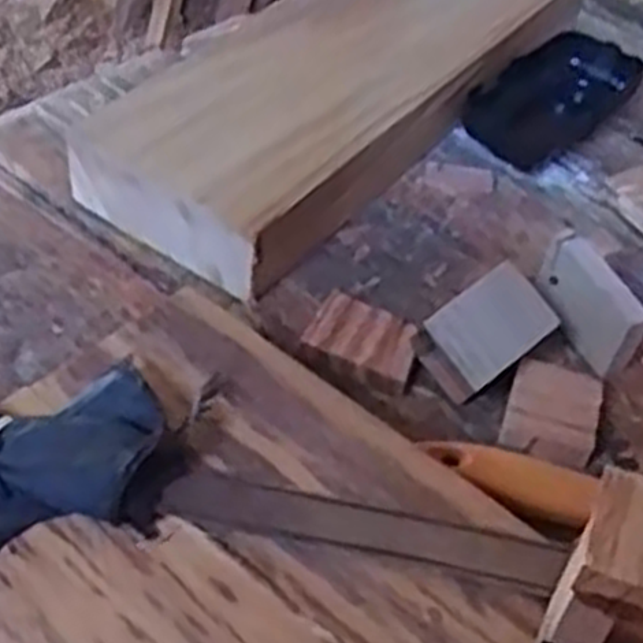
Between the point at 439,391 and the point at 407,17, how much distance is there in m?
0.228

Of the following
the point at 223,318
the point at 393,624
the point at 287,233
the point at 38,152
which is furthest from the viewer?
the point at 38,152

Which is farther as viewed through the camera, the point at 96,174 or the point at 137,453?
the point at 96,174

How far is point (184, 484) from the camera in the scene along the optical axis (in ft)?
1.047

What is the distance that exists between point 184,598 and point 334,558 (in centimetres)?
4.5

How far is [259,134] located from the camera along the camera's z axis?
0.468 meters

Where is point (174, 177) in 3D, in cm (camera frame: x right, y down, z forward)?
(-6.0, -5.9, 44.0)

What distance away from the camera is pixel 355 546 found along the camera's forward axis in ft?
1.020

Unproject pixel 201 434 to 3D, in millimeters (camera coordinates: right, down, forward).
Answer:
(-38, 36, 338)

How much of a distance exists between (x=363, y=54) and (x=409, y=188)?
0.070m

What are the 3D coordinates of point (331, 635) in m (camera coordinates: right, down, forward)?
(0.003, 0.086, 0.290)

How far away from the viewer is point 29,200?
0.481m

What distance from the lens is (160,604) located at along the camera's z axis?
0.294 m

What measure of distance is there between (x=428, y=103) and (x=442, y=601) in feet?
0.911

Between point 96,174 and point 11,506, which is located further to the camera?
point 96,174

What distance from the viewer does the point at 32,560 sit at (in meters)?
0.303

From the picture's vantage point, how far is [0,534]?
12.00 inches

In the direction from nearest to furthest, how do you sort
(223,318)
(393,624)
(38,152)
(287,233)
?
(393,624)
(223,318)
(287,233)
(38,152)

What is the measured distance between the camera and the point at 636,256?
0.497 meters

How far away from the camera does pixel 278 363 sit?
1.208 feet

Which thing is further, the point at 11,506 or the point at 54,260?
the point at 54,260

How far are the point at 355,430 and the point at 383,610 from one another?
6.9cm

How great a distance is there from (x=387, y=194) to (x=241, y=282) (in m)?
0.111
